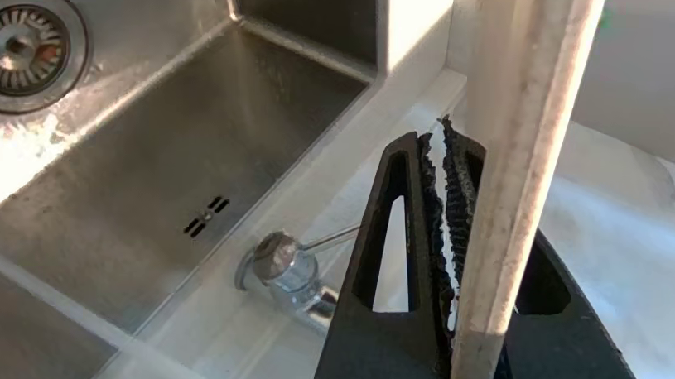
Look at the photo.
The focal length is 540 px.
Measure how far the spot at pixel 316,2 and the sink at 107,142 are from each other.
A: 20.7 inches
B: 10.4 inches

B: 10.4 inches

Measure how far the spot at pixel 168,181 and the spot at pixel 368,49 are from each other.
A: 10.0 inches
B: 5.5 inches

A: 10.0 inches

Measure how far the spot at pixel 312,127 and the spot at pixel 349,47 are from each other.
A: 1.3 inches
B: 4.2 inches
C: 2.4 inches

B: 4.2 inches

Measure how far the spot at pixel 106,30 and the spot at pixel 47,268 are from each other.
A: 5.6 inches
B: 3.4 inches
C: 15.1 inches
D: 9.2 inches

D: 9.2 inches

